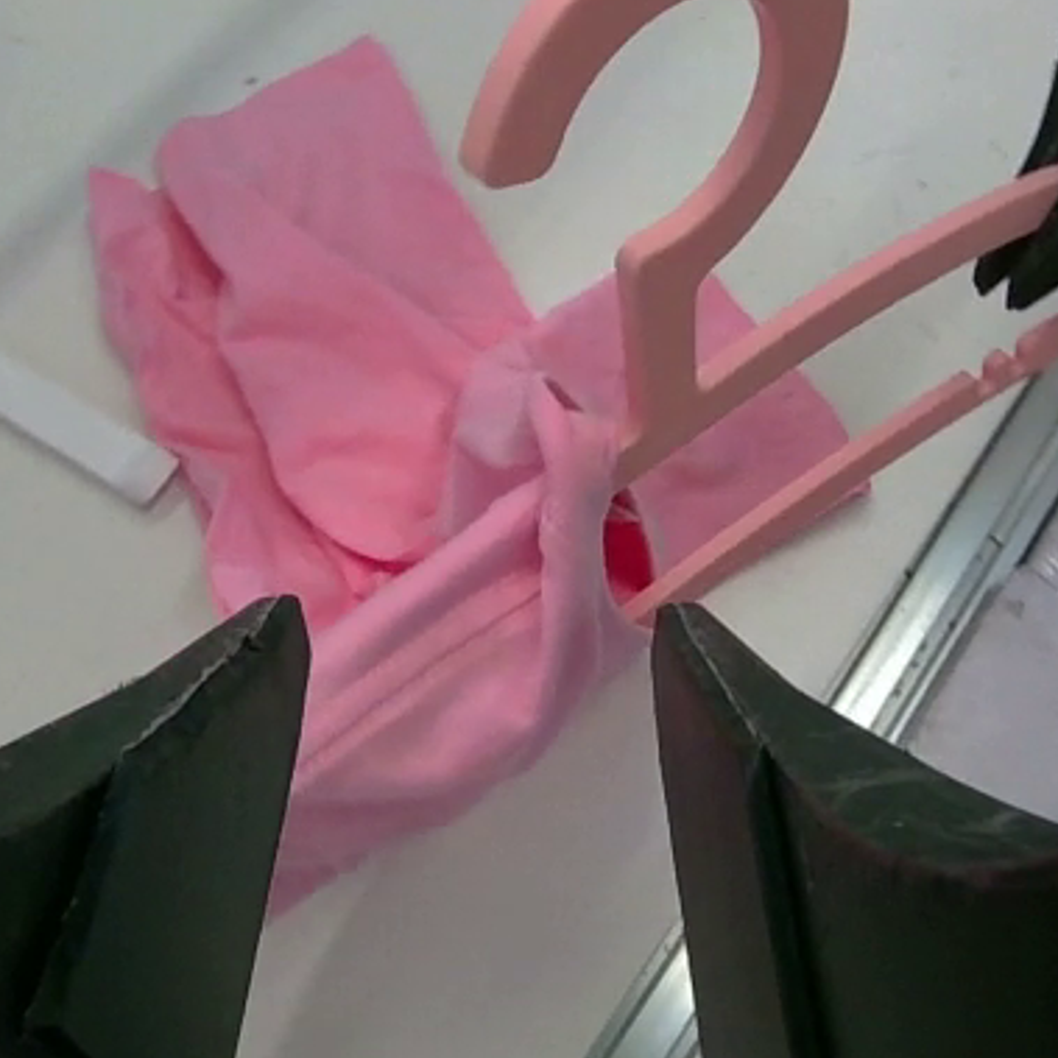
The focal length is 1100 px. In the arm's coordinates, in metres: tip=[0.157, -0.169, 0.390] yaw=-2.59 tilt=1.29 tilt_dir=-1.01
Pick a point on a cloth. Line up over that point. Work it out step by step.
Cloth: at (397, 442)
Spot straight below the gripper: (511, 765)
Gap right in the picture ≈ -0.068 m
Gap up in the picture ≈ 0.200 m
Picture right, in the arm's axes = (cos(yaw), sin(yaw)) = (cos(-2.59), sin(-2.59)) = (-0.852, -0.524)
Picture up, in the arm's axes = (-sin(yaw), cos(yaw)) = (0.524, -0.852)
Move = gap right * picture right + gap up * picture up = -0.068 * (-0.852, -0.524) + 0.200 * (0.524, -0.852) = (0.163, -0.135) m
New position = tip + move = (0.157, -0.169) + (0.163, -0.135) = (0.320, -0.304) m
Distance to move = sqrt(0.163^2 + (-0.135)^2) = 0.212 m
Lined up to begin with (within 0.02 m)? 0.212 >= 0.02, so no
